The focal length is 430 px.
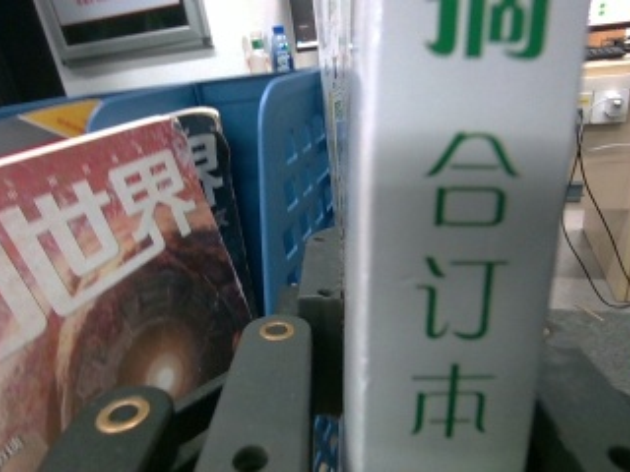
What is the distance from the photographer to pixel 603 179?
46.15 inches

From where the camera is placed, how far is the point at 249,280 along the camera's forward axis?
0.931 ft

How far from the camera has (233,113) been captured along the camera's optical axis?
254mm

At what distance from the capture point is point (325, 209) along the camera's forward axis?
8.79 inches

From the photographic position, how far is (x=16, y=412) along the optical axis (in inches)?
5.44

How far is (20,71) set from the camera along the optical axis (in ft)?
4.562

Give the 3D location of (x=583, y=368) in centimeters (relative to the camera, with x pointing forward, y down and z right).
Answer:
(6.2, 2.0, 4.1)

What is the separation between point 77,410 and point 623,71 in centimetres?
135.8

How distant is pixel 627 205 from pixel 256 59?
1.244 metres

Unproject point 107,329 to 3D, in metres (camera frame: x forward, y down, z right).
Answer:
(0.168, 0.036, -0.079)

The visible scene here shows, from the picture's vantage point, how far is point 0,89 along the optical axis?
1379mm

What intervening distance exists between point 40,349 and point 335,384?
114mm

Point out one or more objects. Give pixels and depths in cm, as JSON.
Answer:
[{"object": "red magazine", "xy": [54, 286], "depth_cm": 15.2}]

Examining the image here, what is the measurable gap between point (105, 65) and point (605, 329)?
6.218 feet

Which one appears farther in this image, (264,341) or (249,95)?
(249,95)

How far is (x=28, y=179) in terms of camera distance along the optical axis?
14.9 cm

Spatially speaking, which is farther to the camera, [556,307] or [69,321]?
[556,307]

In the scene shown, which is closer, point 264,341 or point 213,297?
point 264,341
